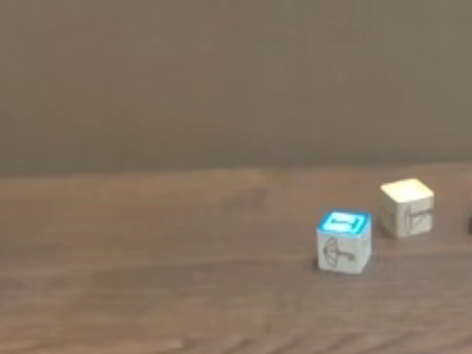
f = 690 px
### Looking at the gripper camera image, is the pale cube at (x=344, y=226) narrower than 2 cm?
no

### Camera stays still; the pale cube at (x=344, y=226) moves. Right or left to be horizontally centred?
left

